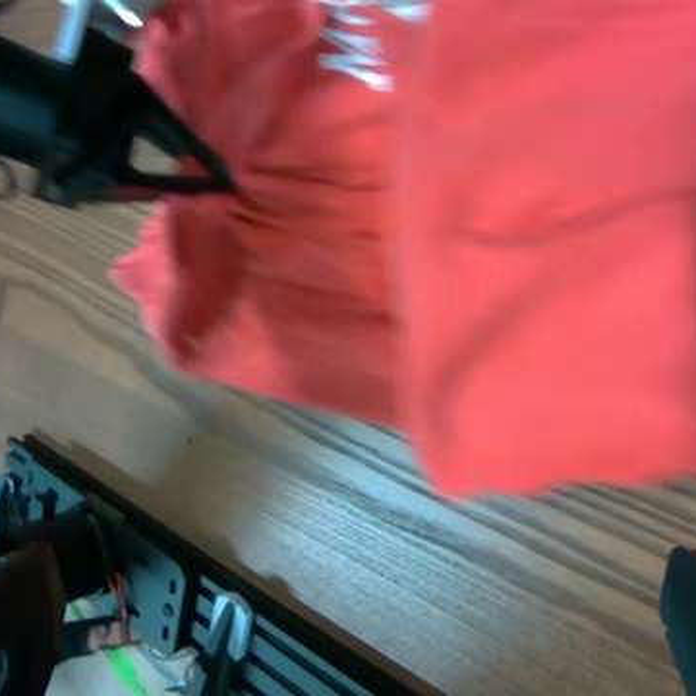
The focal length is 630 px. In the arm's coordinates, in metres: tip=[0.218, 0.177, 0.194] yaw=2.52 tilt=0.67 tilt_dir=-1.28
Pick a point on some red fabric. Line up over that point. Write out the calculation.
Red fabric: at (447, 279)
Going straight down, the gripper lands at: (628, 413)
Error right in the picture ≈ -0.083 m
Error up in the picture ≈ 0.059 m
Picture right, in the arm's axes = (cos(yaw), sin(yaw)) = (cos(2.52), sin(2.52)) = (-0.813, 0.582)
Picture up, in the arm's axes = (-sin(yaw), cos(yaw)) = (-0.582, -0.813)
Move = error right × picture right + error up × picture up = -0.083 × (-0.813, 0.582) + 0.059 × (-0.582, -0.813) = (0.033, -0.096) m
Goal = tip + move = (0.218, 0.177) + (0.033, -0.096) = (0.251, 0.081) m
Distance to move = √(0.033² + (-0.096)²) = 0.102 m
Lined up before the move (within 0.02 m)? 0.102 ≥ 0.02, so no
